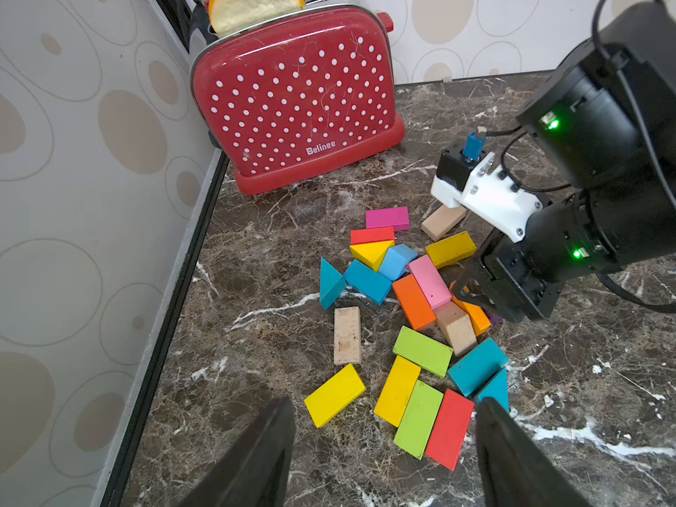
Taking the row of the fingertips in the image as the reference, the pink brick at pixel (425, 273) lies above it.
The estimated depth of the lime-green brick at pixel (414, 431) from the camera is 11 inches.
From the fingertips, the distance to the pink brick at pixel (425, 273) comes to 11 inches.
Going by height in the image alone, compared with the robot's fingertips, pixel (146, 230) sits higher.
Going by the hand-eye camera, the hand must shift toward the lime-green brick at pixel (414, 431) down.
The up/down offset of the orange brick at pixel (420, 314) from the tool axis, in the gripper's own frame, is 5 inches down.
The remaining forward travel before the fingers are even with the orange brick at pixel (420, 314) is 8 inches.
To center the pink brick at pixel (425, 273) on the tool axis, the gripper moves 2 inches right and 4 inches down.
